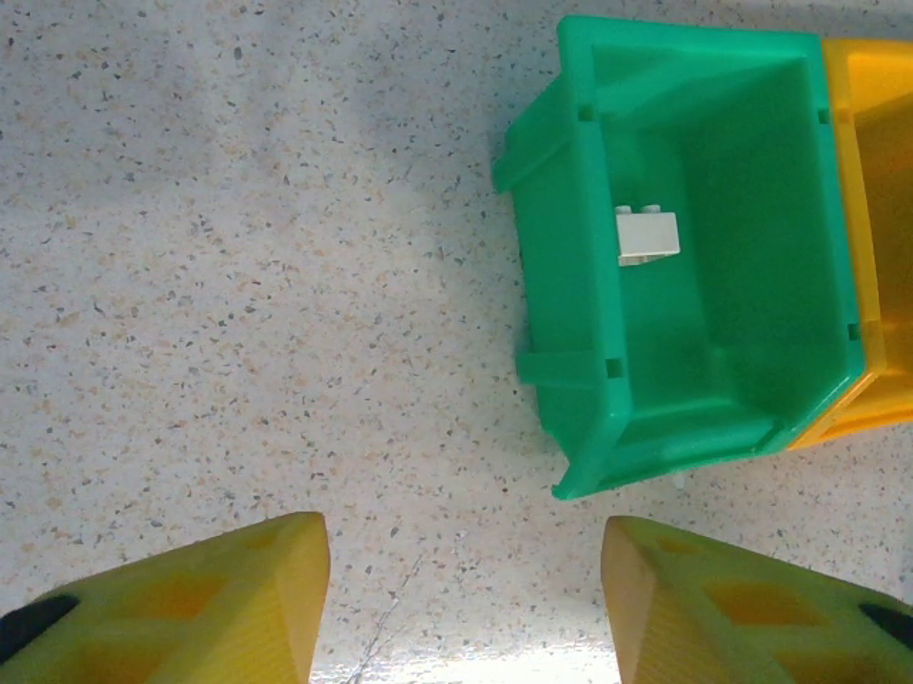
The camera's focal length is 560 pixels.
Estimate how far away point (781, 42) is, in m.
0.221
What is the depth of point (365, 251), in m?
0.246
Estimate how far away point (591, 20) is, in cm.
19.5
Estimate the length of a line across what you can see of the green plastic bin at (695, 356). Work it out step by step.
Physical size ≈ 13.1 cm
Edges: (524, 264), (843, 219)
Size in the image = √((843 − 524)² + (264 − 219)²) = 322 px
